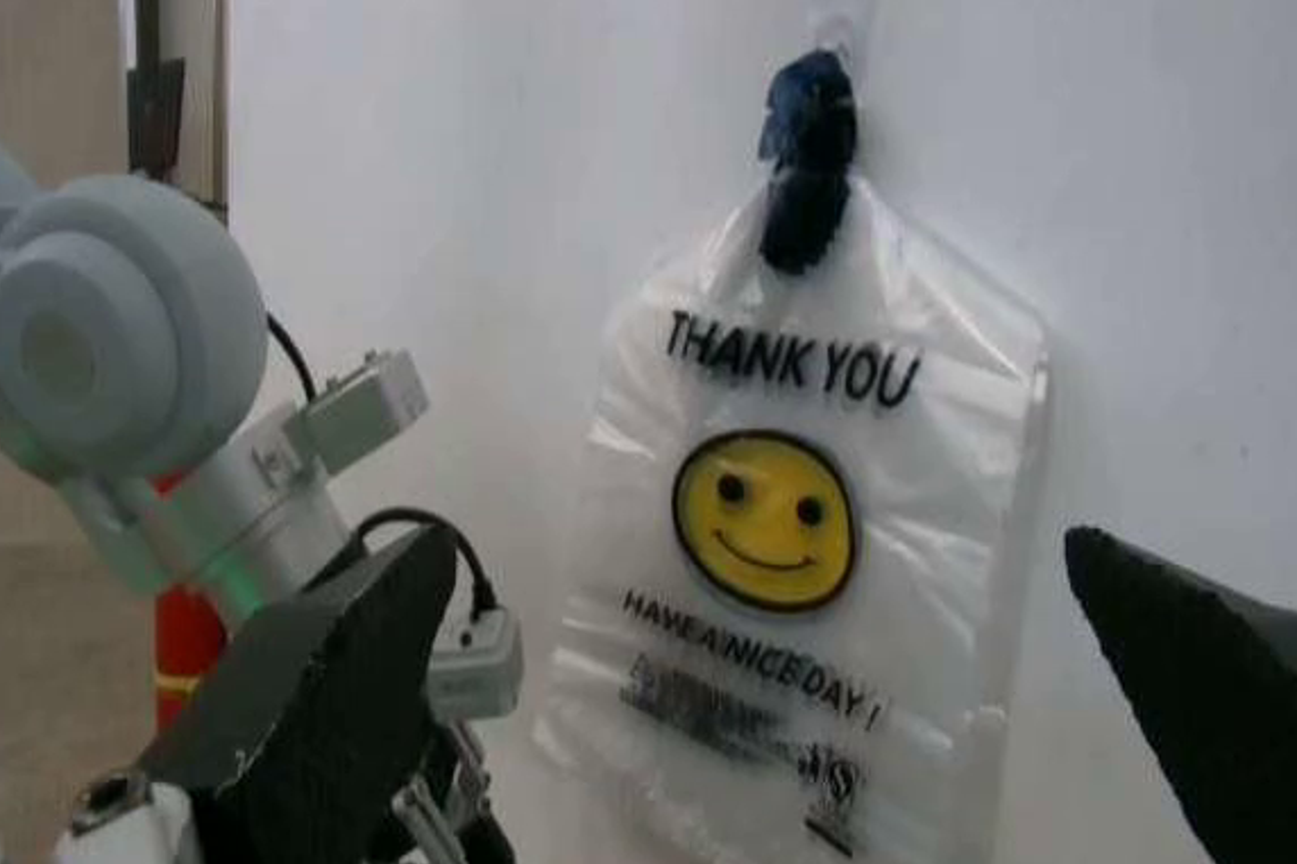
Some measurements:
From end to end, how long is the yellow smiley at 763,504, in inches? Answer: 4.9 in.
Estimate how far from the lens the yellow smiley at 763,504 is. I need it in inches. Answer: 19.3 in.
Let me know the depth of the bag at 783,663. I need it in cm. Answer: 48.6 cm.
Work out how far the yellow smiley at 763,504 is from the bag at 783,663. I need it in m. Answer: 0.080 m.
